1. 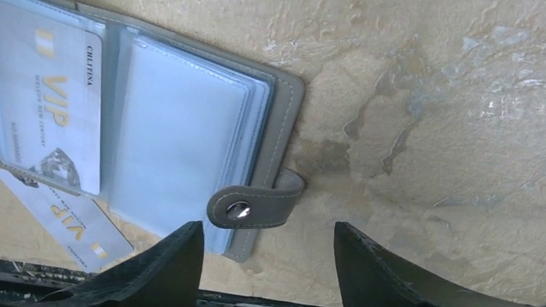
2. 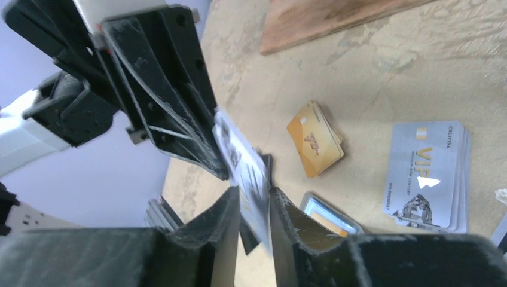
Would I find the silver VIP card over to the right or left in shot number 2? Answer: Right.
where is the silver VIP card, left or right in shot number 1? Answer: Left.
